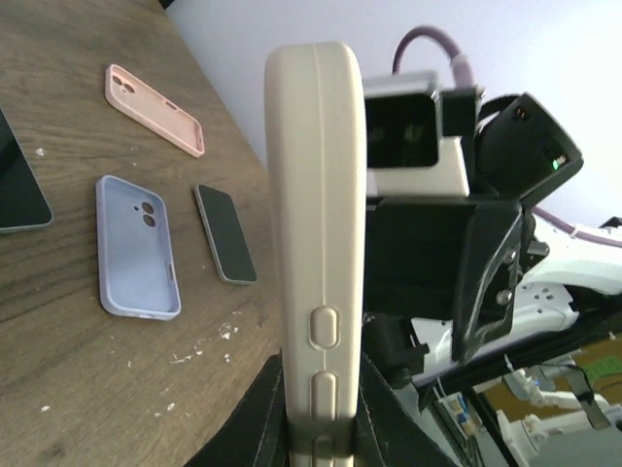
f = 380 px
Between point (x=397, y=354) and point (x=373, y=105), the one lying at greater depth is point (x=397, y=354).
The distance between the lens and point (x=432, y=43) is 0.692 m.
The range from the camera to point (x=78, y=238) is 0.329 m.
